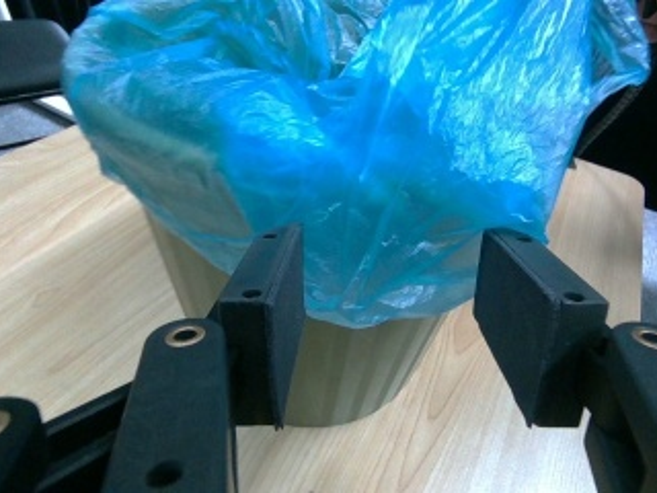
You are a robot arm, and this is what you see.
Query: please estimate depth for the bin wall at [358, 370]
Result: roughly 23 cm
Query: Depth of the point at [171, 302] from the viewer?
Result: roughly 34 cm
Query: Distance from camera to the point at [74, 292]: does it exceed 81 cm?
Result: no
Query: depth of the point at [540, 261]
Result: roughly 9 cm
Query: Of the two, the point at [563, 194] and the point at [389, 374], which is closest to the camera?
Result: the point at [389, 374]
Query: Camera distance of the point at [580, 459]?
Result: roughly 27 cm
